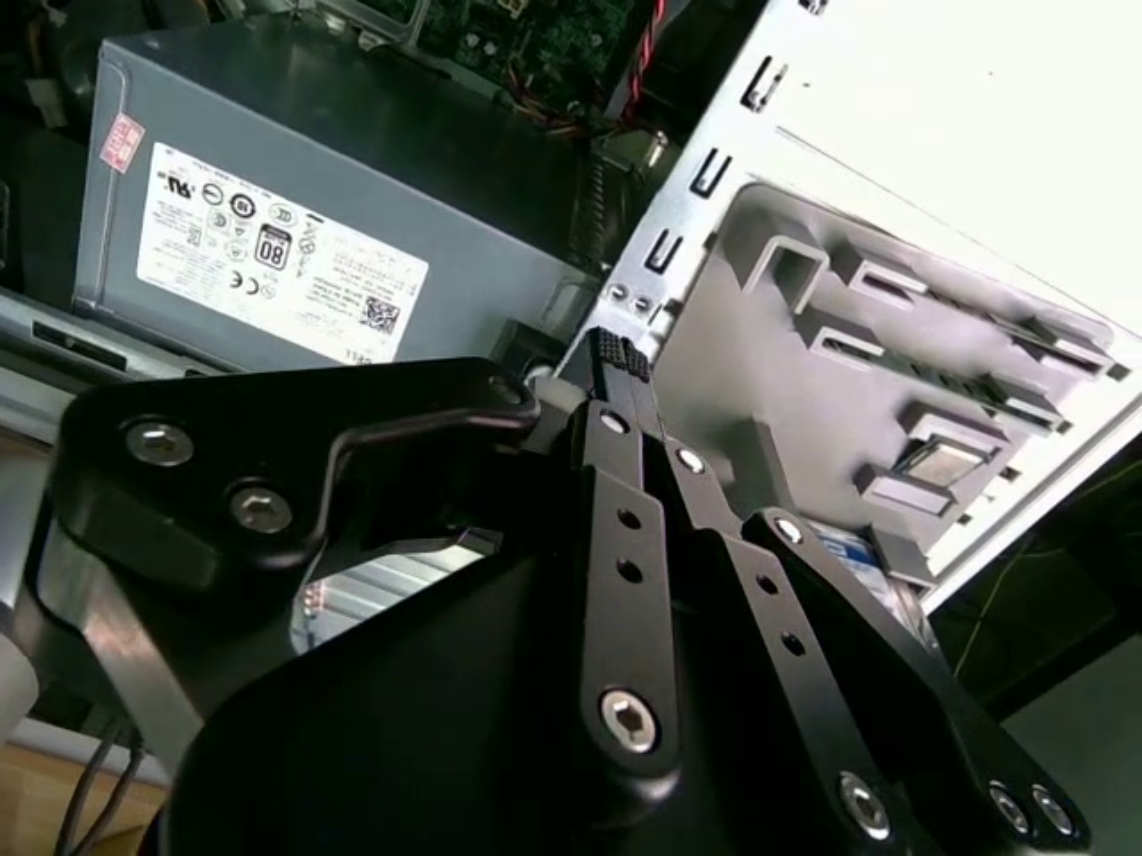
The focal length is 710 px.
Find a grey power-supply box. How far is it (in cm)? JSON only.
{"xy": [304, 204], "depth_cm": 19.2}
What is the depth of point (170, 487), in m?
0.069
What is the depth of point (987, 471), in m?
0.415
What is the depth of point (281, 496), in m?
0.074
